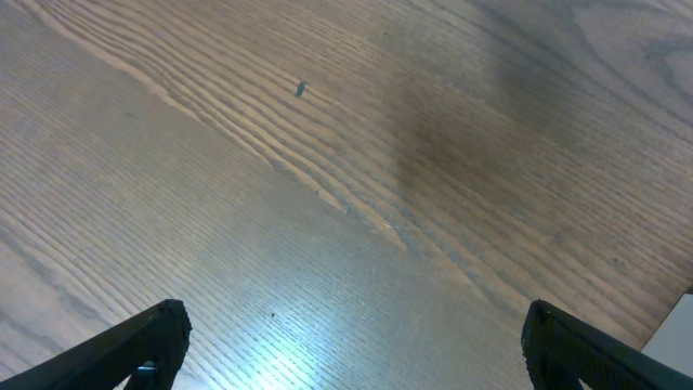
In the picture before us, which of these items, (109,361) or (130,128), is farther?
(130,128)

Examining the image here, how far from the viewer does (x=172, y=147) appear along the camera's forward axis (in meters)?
0.322

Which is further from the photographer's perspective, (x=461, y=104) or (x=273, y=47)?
(x=273, y=47)

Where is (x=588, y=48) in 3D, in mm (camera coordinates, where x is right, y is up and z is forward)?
(206, 127, 299)

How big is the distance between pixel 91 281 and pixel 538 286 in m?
0.380

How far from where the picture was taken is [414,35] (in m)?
0.317

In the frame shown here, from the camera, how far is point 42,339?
30.6 cm

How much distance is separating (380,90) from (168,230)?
0.225m

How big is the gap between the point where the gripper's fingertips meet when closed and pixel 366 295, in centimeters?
19.7

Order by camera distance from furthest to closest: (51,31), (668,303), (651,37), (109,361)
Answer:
(51,31) → (651,37) → (668,303) → (109,361)

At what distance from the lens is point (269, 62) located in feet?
1.071

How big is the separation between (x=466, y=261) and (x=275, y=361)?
0.174 metres

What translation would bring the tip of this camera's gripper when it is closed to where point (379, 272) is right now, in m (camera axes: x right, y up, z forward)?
(0.026, -0.029, 0.192)

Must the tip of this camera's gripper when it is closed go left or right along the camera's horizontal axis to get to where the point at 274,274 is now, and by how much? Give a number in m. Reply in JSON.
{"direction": "left", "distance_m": 0.062}

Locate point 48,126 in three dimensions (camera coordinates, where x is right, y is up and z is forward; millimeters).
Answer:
(-293, 68, 339)

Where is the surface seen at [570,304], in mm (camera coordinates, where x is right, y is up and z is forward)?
(171, -84, 270)

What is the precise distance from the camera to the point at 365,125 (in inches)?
12.12

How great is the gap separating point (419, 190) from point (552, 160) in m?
0.112

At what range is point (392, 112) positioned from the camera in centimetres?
30.7

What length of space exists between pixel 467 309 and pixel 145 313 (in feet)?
0.812

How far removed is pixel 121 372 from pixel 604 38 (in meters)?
0.390

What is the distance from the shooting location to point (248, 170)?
312 mm

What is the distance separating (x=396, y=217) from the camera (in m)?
0.293

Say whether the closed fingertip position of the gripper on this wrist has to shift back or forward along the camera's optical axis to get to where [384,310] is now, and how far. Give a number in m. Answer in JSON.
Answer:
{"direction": "forward", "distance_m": 0.187}

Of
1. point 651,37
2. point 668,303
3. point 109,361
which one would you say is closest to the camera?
point 109,361

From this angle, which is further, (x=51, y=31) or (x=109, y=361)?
(x=51, y=31)

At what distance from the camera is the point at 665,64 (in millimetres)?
291
